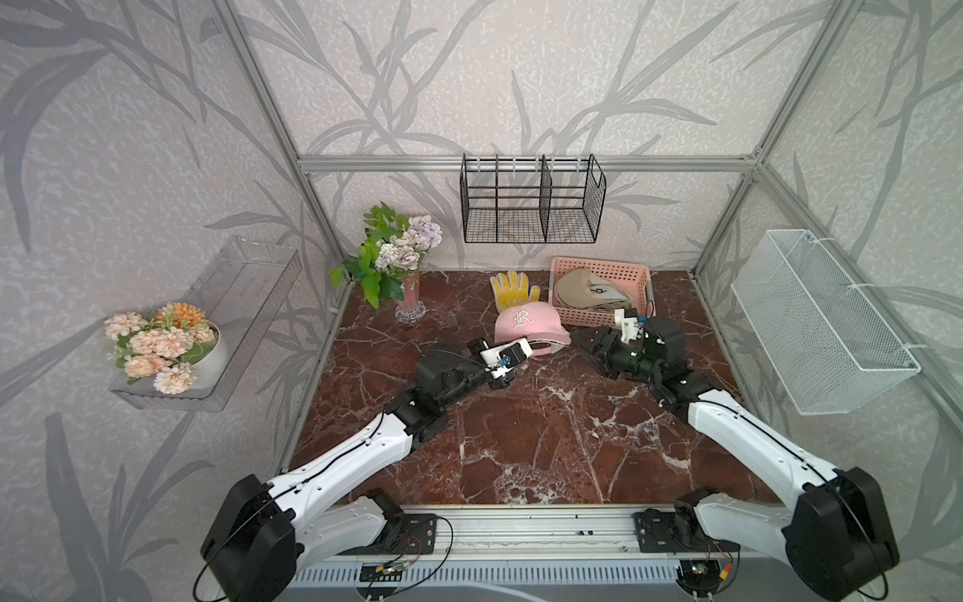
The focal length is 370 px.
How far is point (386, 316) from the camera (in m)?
1.117
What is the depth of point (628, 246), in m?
1.210
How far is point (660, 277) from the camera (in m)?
1.227
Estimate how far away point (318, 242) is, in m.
1.106
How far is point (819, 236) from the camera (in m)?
0.768
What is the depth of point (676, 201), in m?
1.083
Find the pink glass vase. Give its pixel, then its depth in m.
(411, 310), 1.086 m
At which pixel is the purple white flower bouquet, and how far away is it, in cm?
(394, 246), 85.2 cm
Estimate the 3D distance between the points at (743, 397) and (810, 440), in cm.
16.3
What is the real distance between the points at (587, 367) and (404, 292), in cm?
52.0
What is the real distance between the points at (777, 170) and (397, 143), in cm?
95.7
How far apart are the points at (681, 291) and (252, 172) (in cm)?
121.7
